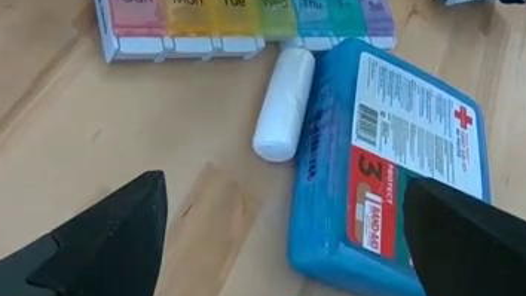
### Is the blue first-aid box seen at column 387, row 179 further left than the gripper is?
no

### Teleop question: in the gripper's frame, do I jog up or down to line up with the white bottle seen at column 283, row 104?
down

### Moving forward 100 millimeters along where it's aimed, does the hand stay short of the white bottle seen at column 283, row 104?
yes

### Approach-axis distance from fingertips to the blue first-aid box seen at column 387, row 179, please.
16.0 centimeters

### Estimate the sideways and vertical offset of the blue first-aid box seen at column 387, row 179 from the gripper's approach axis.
7.6 centimeters right, then 8.2 centimeters down

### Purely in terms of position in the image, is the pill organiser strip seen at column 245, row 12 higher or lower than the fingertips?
higher

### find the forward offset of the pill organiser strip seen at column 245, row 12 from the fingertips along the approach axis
21.9 centimeters

